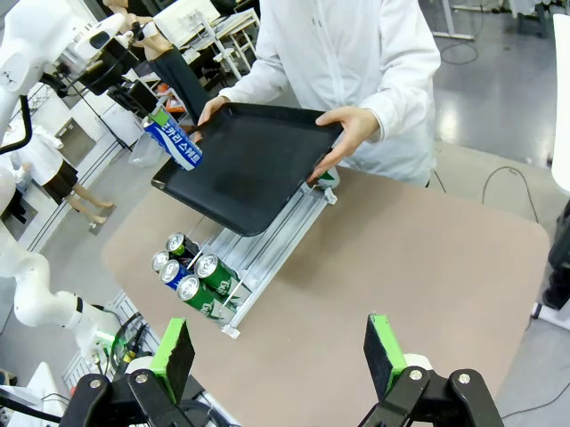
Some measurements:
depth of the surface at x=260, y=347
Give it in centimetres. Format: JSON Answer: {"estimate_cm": 59.1}
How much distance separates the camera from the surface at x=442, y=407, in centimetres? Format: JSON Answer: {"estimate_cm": 8.1}
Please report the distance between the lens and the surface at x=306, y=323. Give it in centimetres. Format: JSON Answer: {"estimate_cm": 58.4}
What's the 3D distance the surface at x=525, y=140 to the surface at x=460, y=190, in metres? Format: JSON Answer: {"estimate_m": 0.636}
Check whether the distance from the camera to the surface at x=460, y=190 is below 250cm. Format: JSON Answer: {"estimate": true}
